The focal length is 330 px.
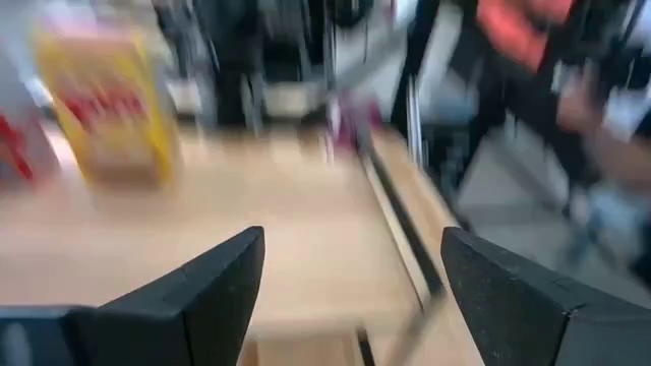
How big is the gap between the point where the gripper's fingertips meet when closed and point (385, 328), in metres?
0.136

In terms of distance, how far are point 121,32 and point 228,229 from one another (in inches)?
6.22

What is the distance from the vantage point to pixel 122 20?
0.230 m

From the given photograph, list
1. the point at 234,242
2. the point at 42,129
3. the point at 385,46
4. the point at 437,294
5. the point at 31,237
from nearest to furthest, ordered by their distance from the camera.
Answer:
the point at 234,242 < the point at 437,294 < the point at 31,237 < the point at 42,129 < the point at 385,46

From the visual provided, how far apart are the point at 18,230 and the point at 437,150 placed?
0.776 m

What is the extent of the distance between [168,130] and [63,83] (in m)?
0.079

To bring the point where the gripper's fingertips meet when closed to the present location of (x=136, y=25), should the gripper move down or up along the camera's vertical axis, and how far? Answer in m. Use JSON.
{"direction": "up", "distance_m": 0.132}

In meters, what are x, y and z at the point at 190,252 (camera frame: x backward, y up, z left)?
(-0.240, -0.048, 0.100)

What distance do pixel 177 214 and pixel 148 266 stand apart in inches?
2.11

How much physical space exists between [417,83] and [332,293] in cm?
57.0

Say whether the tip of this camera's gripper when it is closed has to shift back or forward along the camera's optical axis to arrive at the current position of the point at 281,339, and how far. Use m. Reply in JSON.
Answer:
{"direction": "forward", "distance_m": 0.095}

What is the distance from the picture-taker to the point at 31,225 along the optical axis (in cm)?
24.2

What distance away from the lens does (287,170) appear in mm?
336

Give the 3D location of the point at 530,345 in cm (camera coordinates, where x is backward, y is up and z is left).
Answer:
(-6.8, -3.3, -4.2)

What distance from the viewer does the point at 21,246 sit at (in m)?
0.228

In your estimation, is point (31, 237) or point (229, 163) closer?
point (31, 237)

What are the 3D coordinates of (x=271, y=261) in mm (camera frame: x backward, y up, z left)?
(-246, -56, 42)

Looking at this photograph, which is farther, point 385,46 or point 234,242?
point 385,46

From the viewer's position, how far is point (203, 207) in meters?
0.279

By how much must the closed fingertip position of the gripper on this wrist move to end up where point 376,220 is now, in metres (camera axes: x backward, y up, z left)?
(-0.186, -0.011, -0.034)

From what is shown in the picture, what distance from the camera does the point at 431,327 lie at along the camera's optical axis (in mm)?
223

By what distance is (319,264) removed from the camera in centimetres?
24.9

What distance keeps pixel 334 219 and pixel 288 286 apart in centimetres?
7.9

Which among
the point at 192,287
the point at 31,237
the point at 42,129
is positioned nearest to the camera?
the point at 192,287

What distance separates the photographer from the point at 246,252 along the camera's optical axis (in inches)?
3.41

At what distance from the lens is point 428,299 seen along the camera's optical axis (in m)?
0.230

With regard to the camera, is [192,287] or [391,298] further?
[391,298]
